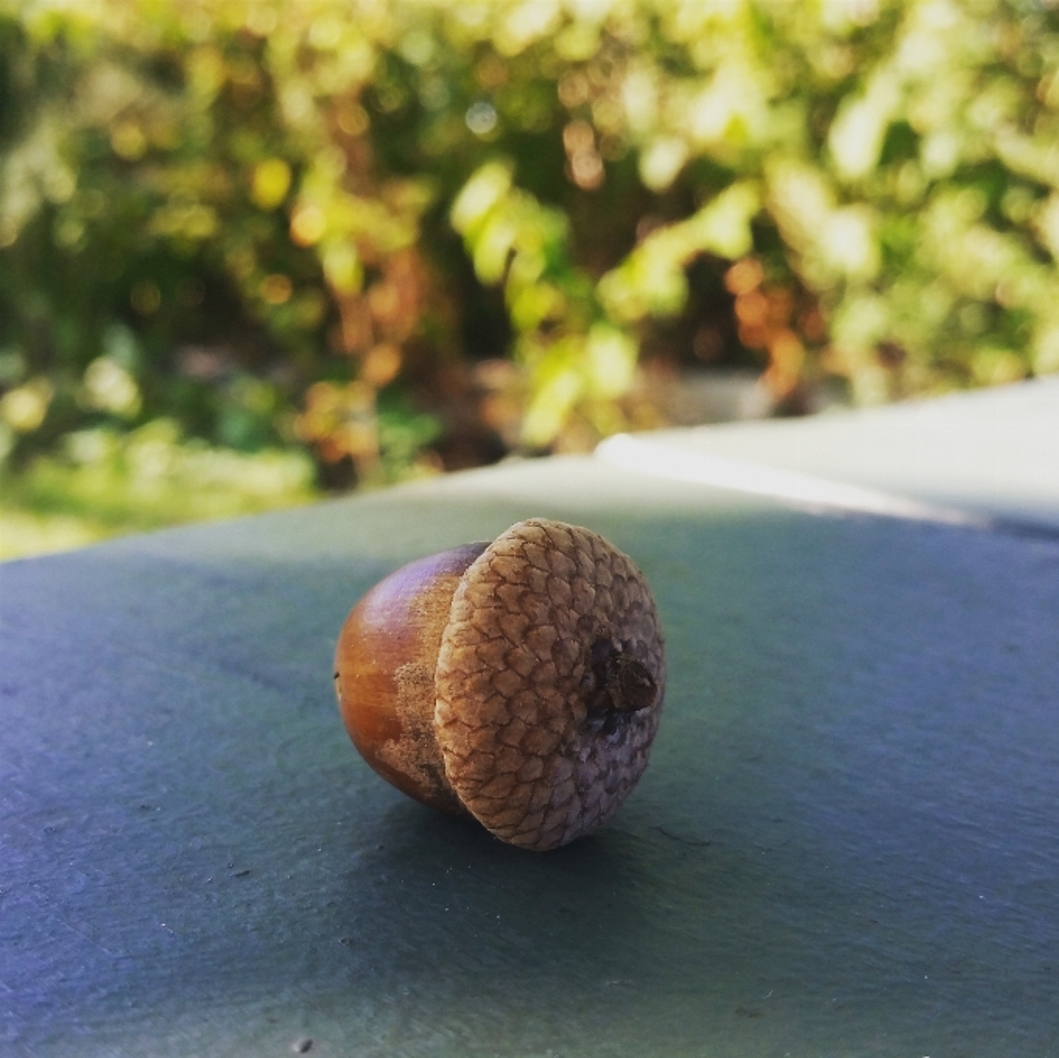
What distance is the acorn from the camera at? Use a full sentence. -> From where the picture was taken, the acorn is about 10.6cm away.
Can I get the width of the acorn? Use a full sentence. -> The width of the acorn is 1.9cm.
